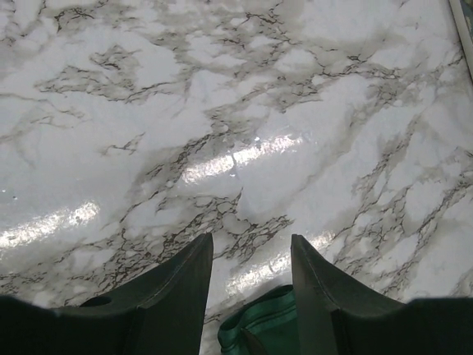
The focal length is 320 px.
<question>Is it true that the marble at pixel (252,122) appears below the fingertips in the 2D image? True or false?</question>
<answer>false</answer>
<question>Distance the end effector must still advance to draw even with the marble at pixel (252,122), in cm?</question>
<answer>15.2 cm</answer>
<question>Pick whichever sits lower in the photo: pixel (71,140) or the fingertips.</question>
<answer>the fingertips</answer>
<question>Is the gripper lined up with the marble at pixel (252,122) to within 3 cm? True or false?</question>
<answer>false</answer>
